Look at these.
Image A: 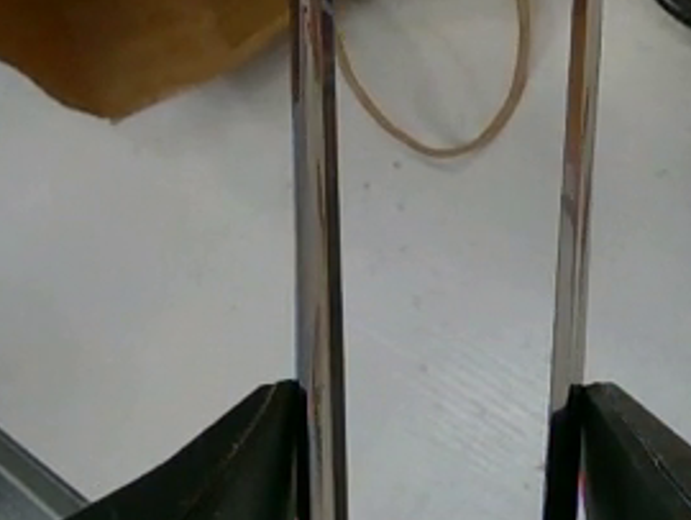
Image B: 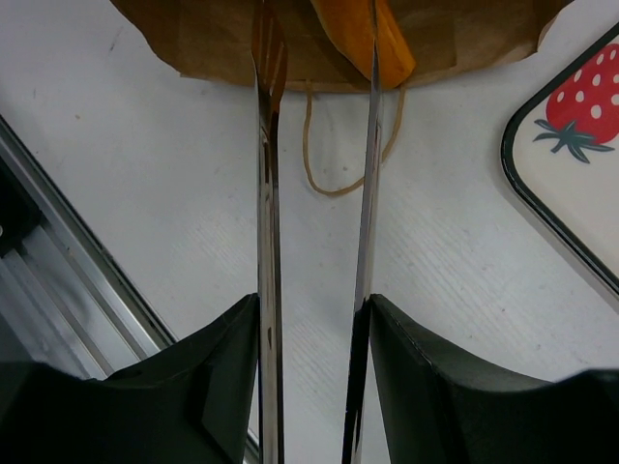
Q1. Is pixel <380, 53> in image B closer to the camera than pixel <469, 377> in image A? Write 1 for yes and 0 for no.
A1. 1

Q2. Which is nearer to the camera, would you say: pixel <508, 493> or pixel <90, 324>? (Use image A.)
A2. pixel <508, 493>

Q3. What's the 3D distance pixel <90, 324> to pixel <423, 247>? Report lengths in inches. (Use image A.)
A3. 6.8

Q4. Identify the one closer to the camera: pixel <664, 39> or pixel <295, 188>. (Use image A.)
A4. pixel <664, 39>

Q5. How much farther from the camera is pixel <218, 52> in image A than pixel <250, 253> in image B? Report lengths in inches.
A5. 4.2

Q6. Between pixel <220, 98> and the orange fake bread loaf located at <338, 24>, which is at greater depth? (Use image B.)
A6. pixel <220, 98>

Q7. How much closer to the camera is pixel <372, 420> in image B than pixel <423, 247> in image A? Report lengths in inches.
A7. 3.7

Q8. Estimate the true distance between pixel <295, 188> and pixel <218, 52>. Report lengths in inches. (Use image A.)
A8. 2.4

